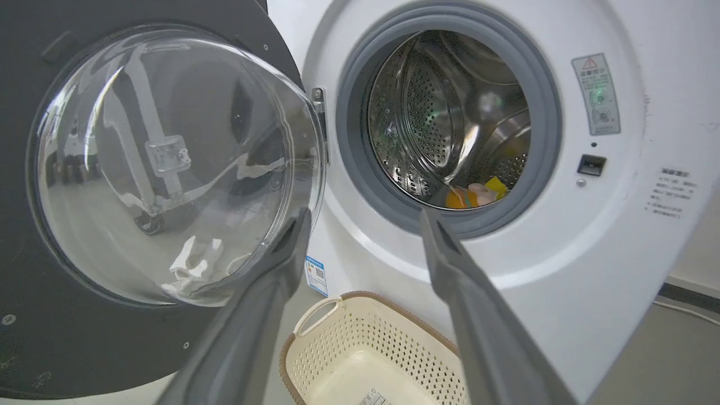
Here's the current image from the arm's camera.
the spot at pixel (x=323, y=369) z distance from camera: 588 mm
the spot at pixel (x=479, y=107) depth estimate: 679 mm
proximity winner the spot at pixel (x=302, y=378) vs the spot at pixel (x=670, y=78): The spot at pixel (x=670, y=78)
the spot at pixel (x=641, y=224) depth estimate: 278 mm
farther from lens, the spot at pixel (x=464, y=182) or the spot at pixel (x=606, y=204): The spot at pixel (x=464, y=182)
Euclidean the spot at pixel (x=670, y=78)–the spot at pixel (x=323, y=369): 671 mm
